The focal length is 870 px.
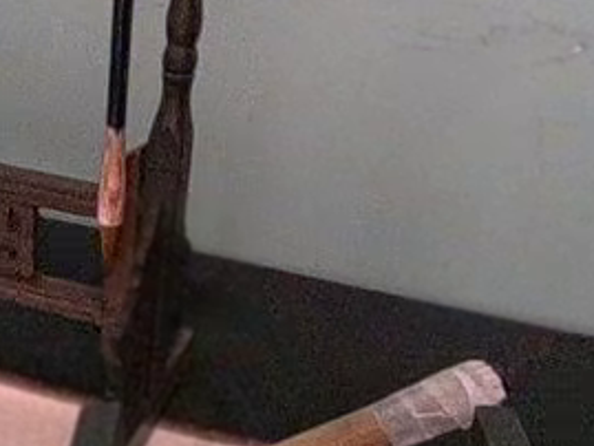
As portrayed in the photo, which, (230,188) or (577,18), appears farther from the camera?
(230,188)

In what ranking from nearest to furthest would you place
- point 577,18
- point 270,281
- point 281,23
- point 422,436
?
point 422,436, point 577,18, point 281,23, point 270,281

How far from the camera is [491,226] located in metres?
0.477

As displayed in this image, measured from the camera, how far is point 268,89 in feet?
1.543

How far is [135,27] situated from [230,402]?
21.1cm

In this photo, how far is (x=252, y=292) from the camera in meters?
0.480

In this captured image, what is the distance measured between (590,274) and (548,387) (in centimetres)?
7.6

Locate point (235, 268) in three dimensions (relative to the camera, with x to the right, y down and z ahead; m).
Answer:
(-0.036, 0.025, 0.499)

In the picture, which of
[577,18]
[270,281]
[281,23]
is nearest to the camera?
[577,18]

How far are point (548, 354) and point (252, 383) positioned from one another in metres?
0.158

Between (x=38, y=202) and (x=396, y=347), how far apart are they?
0.203 m

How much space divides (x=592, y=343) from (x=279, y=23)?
0.780ft

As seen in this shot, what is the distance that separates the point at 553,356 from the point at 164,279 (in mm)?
226

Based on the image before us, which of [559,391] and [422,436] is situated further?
[559,391]

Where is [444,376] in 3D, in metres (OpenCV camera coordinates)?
(0.039, 0.040, 0.236)

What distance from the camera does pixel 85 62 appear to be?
1.595ft

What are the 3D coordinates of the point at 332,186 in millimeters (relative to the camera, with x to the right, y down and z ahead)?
(19, -21, 487)

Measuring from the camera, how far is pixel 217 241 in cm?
51.4

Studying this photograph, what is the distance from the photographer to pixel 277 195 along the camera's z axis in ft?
1.624

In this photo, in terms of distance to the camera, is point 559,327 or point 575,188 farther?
point 559,327

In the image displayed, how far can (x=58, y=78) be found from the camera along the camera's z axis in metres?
0.493

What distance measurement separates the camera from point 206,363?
419 mm

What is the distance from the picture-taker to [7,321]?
413mm
